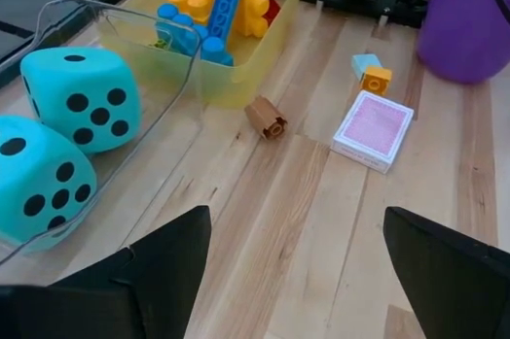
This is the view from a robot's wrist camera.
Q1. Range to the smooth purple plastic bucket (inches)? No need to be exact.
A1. 15

